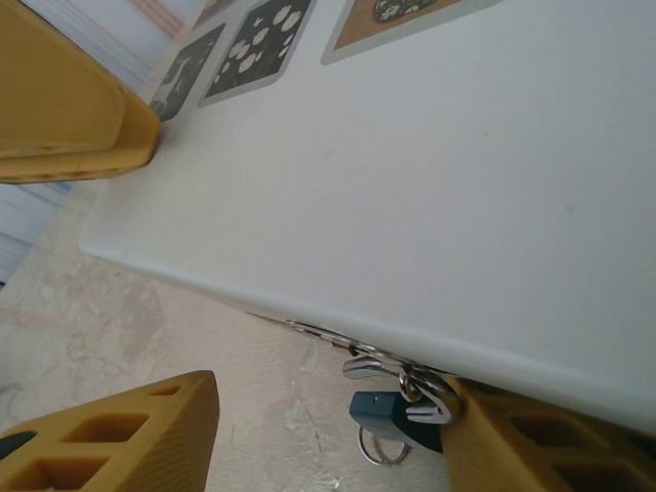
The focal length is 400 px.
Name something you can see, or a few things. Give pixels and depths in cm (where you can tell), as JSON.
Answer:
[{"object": "thin wire ring", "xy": [362, 448]}, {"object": "padlock", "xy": [390, 411], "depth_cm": 9.5}]

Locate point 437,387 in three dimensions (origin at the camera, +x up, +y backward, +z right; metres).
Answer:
(-0.029, -0.081, 0.022)

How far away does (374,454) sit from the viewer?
0.123 m

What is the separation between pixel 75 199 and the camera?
0.527m

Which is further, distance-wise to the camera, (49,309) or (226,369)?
(49,309)

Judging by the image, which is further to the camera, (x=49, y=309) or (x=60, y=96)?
(x=49, y=309)

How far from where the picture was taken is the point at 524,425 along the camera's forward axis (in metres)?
0.073

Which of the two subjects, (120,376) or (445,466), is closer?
(445,466)

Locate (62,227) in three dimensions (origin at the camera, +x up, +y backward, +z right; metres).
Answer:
(0.022, -0.504, -0.340)

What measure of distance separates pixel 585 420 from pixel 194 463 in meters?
0.069

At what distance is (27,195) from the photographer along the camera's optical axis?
0.582 metres

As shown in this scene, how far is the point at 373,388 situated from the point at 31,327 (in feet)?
1.390

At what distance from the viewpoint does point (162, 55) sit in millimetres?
625

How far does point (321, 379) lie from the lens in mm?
148

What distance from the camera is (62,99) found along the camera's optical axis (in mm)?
88

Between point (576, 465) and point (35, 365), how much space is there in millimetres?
421

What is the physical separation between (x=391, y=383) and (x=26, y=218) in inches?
25.94

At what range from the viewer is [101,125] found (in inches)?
3.75
